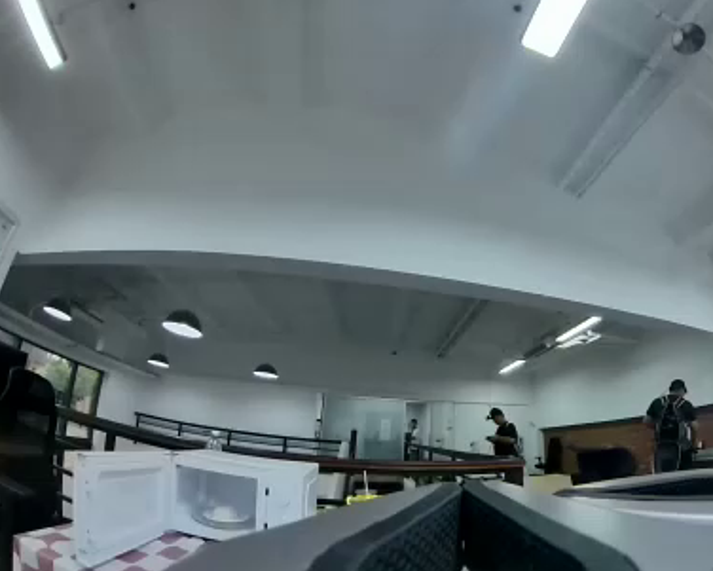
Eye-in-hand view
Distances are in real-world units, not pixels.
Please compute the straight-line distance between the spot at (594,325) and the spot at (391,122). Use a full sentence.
Measured in 3D, the distance from the spot at (594,325) to the spot at (391,122) is 3831 mm.
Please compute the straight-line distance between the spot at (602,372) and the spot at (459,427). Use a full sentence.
Measured in 3D, the distance from the spot at (602,372) to the spot at (459,427) is 2907 mm.
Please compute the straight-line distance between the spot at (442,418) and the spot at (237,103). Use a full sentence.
Measured in 3D, the distance from the spot at (442,418) to the spot at (237,103) is 5390 mm.
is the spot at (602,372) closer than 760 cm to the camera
Yes
